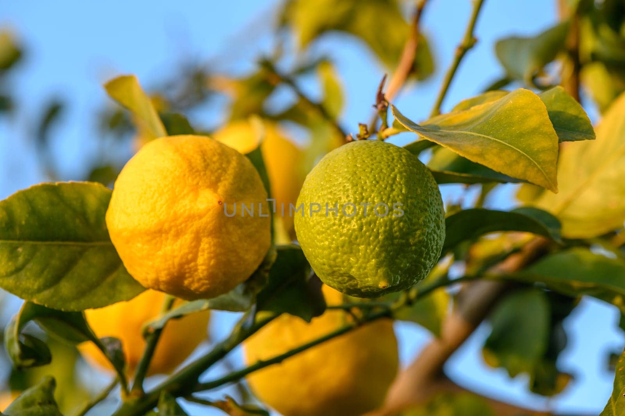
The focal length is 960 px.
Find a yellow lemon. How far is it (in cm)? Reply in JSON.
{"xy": [190, 216], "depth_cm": 37.0}
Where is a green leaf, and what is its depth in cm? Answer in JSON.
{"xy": [499, 136], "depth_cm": 32.5}
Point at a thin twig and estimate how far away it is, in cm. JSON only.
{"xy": [334, 333], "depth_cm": 43.7}
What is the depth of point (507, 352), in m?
0.61
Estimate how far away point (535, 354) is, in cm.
58.9
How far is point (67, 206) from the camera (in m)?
0.39
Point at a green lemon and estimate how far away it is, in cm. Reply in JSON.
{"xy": [370, 219], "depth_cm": 33.5}
